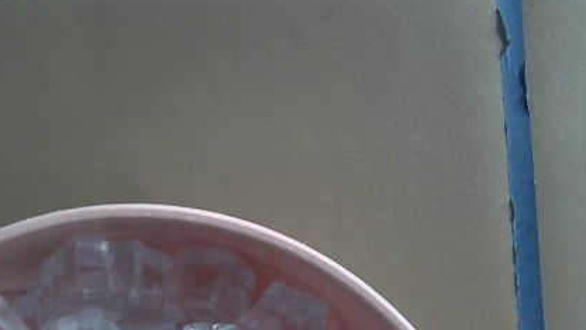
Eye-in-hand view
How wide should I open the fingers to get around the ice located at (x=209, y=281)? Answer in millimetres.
About 30 millimetres.

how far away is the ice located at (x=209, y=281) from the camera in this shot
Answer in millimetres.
About 221 millimetres.

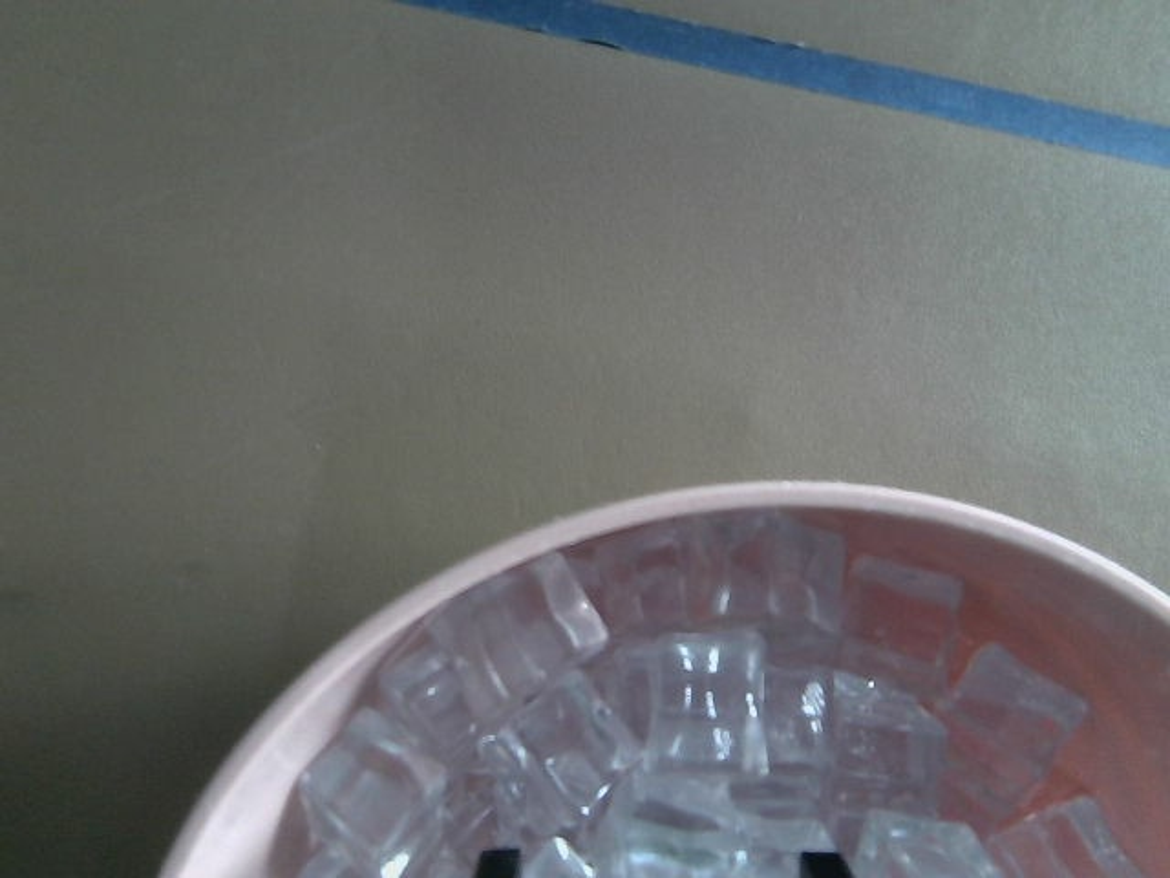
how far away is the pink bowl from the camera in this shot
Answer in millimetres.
About 148 millimetres.

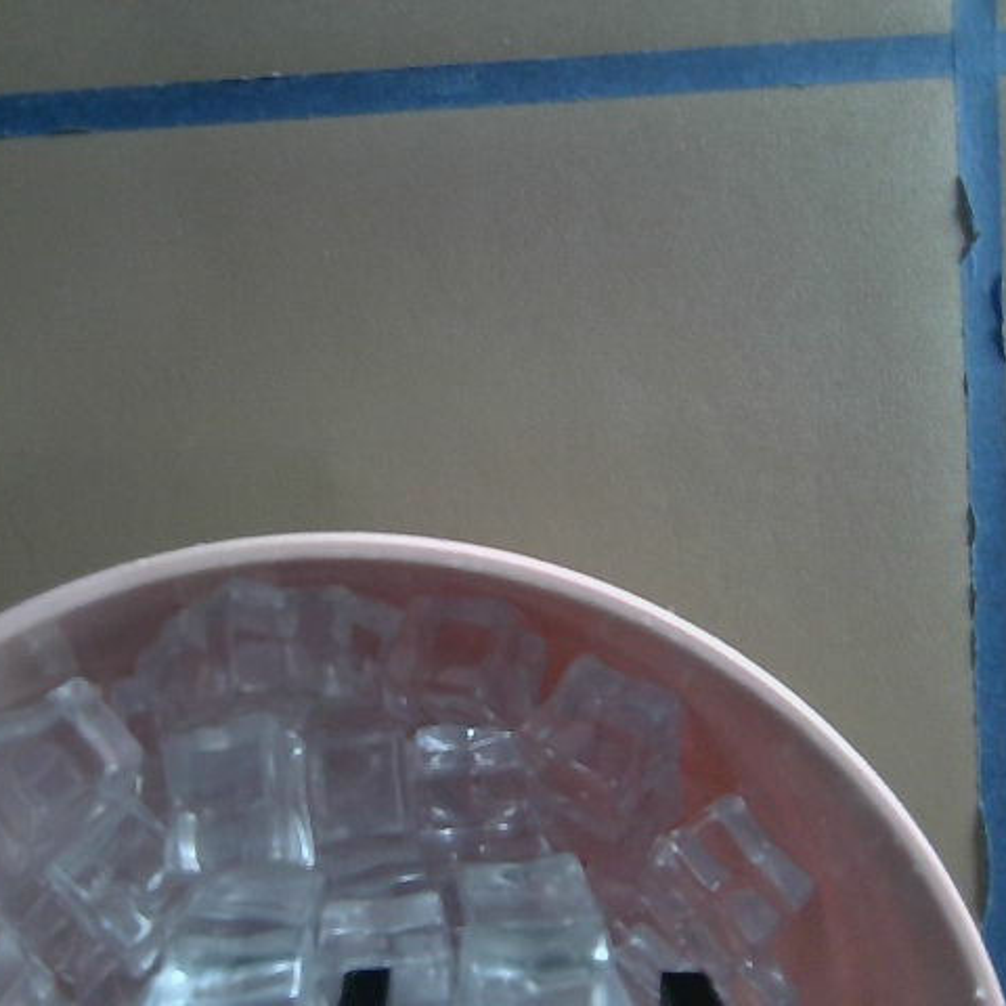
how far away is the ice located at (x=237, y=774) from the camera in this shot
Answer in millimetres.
About 178 millimetres.

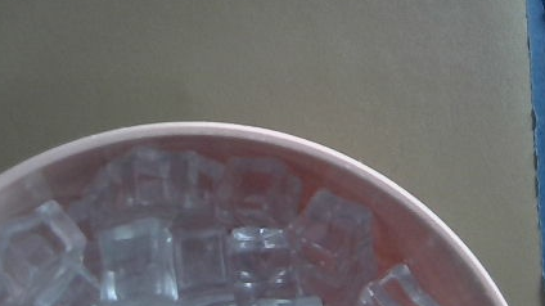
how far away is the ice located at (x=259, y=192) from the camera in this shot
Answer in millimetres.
About 212 millimetres.

